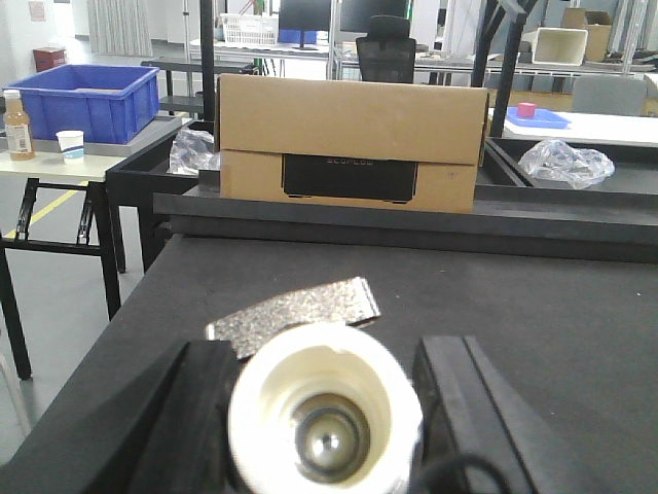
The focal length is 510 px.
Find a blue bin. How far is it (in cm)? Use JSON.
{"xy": [87, 98], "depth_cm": 139.9}
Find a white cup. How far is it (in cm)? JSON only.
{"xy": [324, 407], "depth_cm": 10.4}
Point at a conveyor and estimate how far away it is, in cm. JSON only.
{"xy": [555, 341], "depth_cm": 70.3}
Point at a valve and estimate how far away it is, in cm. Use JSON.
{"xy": [262, 401], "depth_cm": 9.5}
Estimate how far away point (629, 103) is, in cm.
258.7
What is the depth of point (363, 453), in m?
0.097
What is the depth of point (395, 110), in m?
0.863
